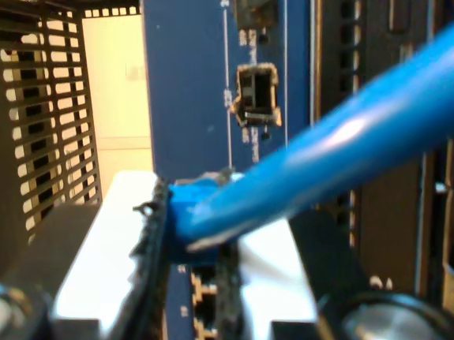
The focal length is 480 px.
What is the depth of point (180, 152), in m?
0.13
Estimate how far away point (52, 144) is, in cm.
42.0
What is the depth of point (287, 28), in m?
0.12
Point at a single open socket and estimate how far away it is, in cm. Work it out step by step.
Position in the image: (257, 95)
Edge pixels: (251, 64), (256, 127)
Size in pixels = √((256 - 251)² + (127 - 64)²) = 63 px
Physical size ≈ 1.6 cm
Distance = focal length · physical size / size in pixels = 480 · 1.6 / 63 = 12.2 cm
